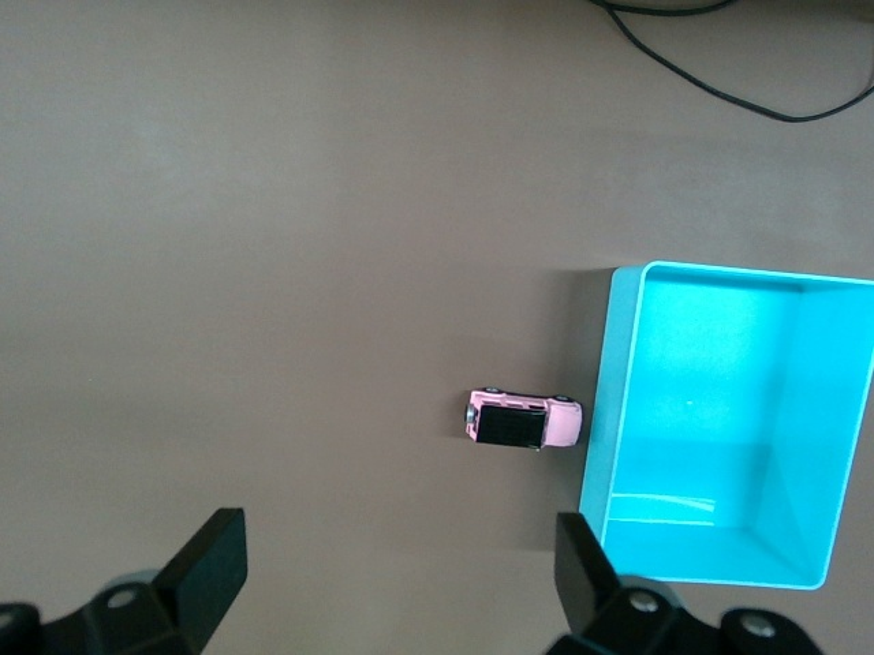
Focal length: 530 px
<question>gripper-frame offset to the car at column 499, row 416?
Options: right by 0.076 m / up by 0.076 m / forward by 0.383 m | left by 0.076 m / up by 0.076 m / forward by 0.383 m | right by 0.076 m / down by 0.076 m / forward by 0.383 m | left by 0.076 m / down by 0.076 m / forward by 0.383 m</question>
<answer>right by 0.076 m / down by 0.076 m / forward by 0.383 m</answer>
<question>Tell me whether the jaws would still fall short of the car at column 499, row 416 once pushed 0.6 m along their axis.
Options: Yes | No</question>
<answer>No</answer>
